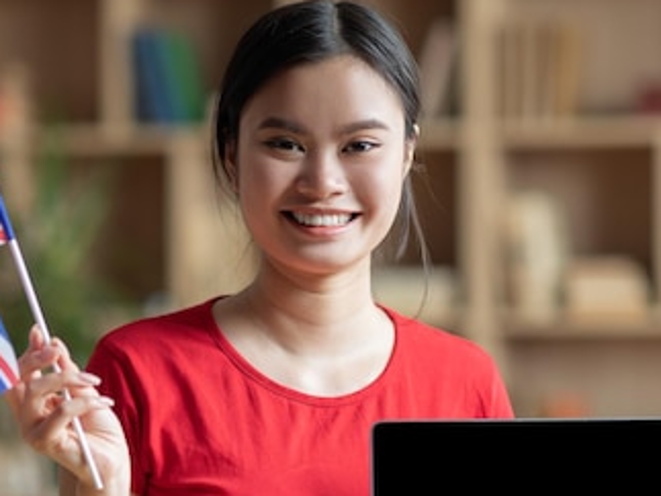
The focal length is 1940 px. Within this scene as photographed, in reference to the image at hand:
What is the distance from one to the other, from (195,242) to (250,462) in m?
2.82

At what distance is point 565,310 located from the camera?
4615 mm

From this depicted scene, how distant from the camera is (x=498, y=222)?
4676mm

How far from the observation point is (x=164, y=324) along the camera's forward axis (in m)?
2.05

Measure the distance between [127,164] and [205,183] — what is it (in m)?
0.27

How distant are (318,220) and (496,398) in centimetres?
33

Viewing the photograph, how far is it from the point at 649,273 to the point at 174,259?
116 cm

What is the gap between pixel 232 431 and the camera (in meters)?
1.96

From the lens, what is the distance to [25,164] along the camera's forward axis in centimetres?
475

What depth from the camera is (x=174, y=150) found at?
4721 mm

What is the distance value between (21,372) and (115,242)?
10.8 feet

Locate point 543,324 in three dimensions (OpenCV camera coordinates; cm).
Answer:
(50, 18, 458)

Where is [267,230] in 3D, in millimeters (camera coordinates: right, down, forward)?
(-64, -18, 1970)

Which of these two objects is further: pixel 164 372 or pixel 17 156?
pixel 17 156

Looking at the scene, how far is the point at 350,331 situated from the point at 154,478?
0.88 ft

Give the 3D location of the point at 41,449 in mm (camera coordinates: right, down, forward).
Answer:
(-249, 174, 1671)

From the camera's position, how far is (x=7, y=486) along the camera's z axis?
473cm

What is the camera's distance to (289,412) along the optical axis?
6.48ft

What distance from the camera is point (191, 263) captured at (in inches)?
186

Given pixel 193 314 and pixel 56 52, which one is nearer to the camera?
pixel 193 314

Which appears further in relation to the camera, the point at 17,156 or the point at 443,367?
the point at 17,156
